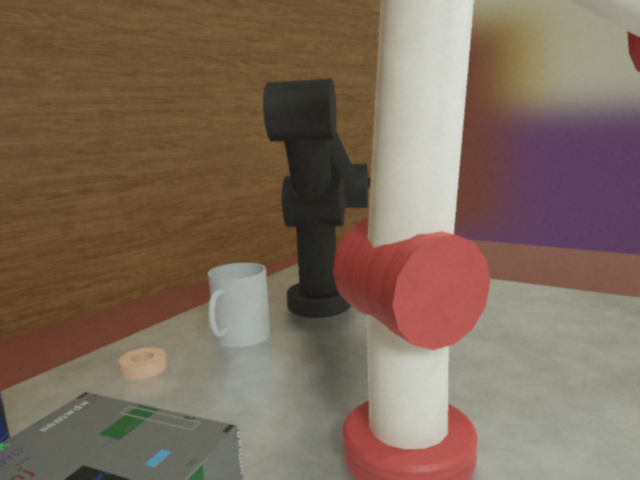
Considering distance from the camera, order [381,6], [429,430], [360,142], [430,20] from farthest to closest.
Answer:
[360,142]
[429,430]
[381,6]
[430,20]

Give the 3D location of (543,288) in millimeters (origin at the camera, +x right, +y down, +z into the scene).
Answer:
(436, 95, 1032)

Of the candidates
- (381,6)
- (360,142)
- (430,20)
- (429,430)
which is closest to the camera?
(430,20)

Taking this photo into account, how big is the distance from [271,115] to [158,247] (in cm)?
324.1

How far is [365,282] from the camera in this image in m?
0.48

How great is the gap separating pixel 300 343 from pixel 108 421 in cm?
35.4

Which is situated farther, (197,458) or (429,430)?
(429,430)

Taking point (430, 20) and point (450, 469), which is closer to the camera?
point (430, 20)

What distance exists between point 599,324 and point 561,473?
41.3 centimetres

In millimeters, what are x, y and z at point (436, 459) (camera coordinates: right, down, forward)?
(107, 202, 486)

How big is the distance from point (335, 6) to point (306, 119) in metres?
4.41

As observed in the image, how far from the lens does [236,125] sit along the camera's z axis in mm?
4169

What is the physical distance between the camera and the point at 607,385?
66.7 cm

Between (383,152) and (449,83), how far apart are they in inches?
3.06

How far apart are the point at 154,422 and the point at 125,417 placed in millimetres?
35

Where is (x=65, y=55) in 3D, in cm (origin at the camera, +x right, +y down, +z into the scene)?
(-155.1, -112.4, 322.6)

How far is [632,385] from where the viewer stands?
0.66 m

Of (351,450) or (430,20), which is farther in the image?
(351,450)

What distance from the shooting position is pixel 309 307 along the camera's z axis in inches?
36.62

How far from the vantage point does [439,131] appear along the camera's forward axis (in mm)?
442

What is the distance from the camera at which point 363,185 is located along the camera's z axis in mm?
1058

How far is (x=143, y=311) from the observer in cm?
354.5

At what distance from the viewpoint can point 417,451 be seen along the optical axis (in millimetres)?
499
